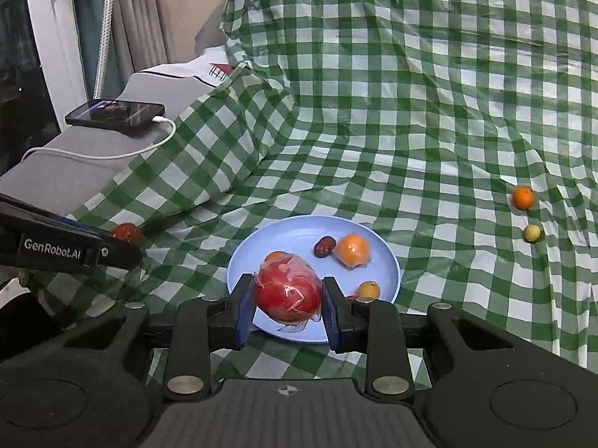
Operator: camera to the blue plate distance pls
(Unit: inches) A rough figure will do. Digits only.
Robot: 18
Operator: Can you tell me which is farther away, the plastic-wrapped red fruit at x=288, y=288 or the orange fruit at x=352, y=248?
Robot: orange fruit
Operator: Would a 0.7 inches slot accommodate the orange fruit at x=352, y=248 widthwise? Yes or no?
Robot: no
